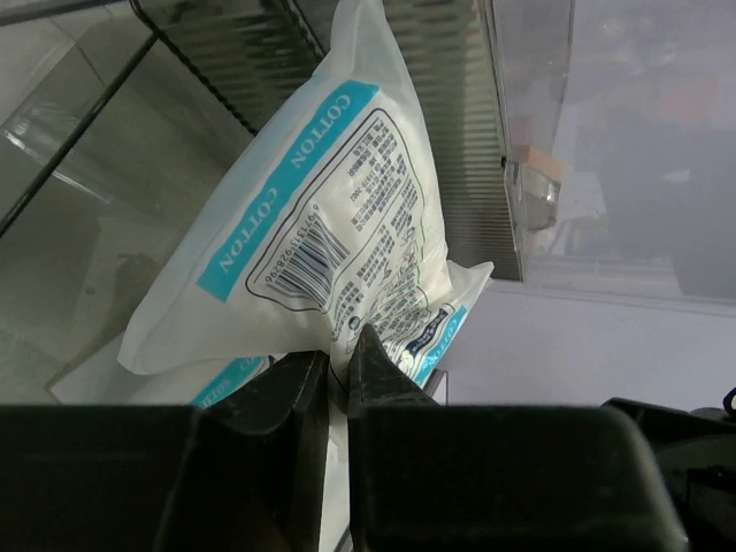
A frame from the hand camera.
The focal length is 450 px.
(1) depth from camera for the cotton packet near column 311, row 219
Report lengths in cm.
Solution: 9.7 cm.
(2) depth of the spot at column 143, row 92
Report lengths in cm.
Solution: 20.4 cm or so.
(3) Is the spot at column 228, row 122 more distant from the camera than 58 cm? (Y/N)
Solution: N
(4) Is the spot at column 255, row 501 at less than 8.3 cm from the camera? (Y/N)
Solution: Y
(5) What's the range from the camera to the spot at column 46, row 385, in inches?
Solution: About 7.0 in.
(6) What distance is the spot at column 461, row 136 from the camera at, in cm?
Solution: About 18.9 cm.
